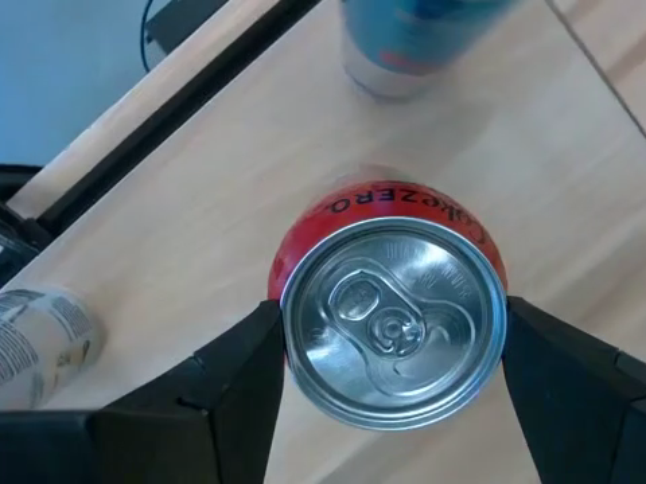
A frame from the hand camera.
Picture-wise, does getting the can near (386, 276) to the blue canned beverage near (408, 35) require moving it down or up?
up
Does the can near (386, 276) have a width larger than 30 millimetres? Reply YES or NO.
YES
